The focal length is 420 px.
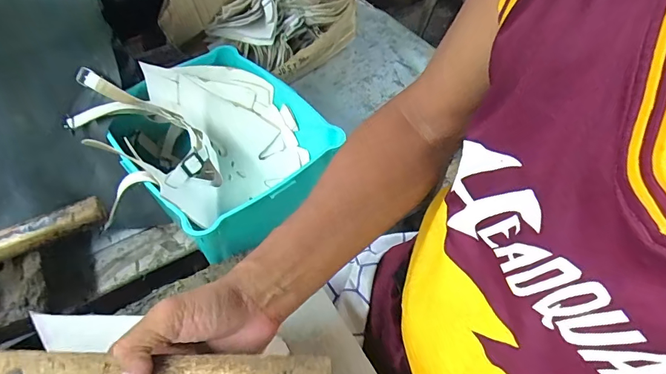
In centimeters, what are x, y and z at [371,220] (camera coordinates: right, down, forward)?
(3.7, 3.2, 40.3)

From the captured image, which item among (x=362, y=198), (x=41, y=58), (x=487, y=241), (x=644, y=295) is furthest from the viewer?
(x=41, y=58)

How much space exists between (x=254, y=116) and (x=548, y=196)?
535 millimetres

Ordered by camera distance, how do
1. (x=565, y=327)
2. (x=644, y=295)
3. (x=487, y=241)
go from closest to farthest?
(x=644, y=295)
(x=565, y=327)
(x=487, y=241)

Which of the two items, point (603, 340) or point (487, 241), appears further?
point (487, 241)

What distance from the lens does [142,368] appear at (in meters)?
0.301

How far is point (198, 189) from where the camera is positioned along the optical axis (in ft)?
1.894

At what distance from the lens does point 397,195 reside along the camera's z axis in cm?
40.7

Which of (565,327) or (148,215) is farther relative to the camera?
(148,215)

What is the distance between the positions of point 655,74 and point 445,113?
7.90 inches

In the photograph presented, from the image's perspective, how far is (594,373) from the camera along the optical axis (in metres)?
0.240

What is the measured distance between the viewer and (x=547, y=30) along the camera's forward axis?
0.746 ft

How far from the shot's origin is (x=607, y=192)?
21.2 cm

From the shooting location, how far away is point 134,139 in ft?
2.102

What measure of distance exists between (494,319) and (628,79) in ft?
0.618

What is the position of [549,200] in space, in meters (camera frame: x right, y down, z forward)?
(0.125, 0.008, 0.241)

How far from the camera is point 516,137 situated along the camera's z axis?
0.261 meters

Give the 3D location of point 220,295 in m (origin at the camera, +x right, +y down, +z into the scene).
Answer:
(-0.090, 0.086, 0.331)

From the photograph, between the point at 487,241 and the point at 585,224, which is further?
the point at 487,241

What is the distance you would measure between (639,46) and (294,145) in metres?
0.539

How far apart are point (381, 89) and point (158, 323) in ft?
2.112

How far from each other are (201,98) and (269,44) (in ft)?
0.539

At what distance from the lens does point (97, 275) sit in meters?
0.582
